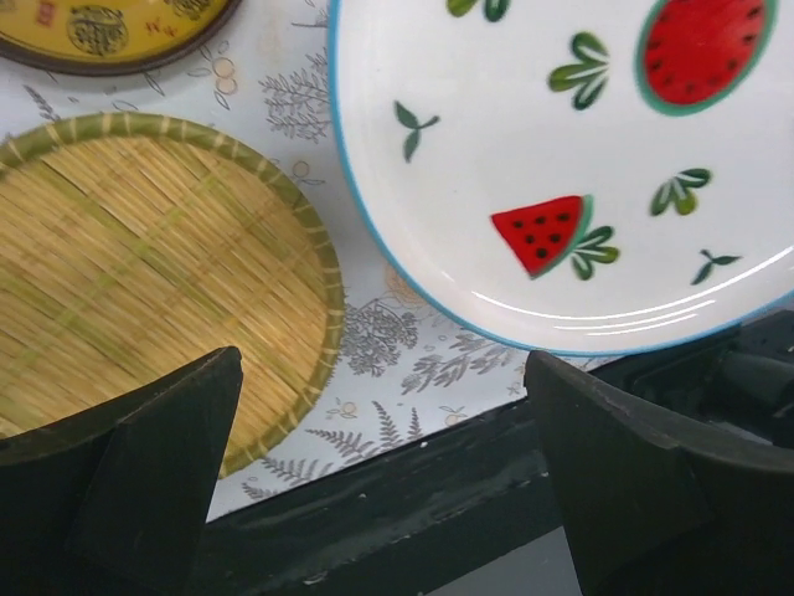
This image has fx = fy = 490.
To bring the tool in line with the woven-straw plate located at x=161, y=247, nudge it left.
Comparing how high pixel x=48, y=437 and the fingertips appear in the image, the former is lower.
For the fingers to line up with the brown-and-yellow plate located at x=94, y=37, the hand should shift 0.123m to the left.
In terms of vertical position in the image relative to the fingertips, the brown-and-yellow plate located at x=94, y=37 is further up.
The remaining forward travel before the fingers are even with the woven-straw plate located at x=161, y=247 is 0.083m.
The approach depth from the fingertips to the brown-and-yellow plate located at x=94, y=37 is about 0.133m.
